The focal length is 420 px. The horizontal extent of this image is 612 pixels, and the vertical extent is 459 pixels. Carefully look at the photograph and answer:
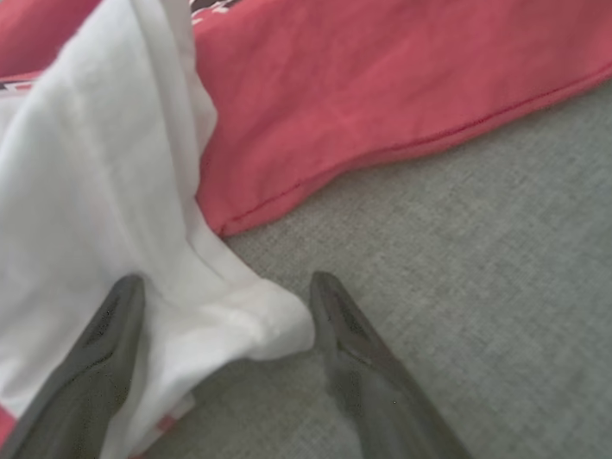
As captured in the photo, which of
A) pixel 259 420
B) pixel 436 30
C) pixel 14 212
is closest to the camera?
pixel 14 212

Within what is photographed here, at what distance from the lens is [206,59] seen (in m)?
0.110

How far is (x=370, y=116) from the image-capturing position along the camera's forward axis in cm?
11.7

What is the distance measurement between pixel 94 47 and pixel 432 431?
0.088 metres

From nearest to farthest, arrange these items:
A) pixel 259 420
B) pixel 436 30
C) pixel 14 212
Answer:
pixel 14 212 → pixel 259 420 → pixel 436 30

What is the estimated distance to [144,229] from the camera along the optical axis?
0.086 meters

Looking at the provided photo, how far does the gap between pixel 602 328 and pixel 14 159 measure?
0.127 metres

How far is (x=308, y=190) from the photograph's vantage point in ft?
0.379

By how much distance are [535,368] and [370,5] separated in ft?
0.324

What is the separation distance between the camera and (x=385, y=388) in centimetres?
7.4

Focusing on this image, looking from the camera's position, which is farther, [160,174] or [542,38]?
[542,38]

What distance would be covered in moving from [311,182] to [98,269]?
0.058 metres

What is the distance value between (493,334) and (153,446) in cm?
8.1

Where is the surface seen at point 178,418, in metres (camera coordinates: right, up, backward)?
(-0.029, -0.044, -0.094)

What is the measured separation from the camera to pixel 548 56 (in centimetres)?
12.6

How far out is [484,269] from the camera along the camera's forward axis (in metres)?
0.110

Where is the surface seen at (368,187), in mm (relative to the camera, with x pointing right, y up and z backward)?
(16, 12, -122)

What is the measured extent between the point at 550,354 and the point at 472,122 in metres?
0.059

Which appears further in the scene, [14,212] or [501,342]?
[501,342]

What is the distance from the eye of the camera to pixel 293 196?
115 mm

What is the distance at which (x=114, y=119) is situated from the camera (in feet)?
0.252

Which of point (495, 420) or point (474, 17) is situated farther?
point (474, 17)

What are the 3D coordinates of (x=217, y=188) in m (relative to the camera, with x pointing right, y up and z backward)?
(-0.024, 0.011, -0.112)
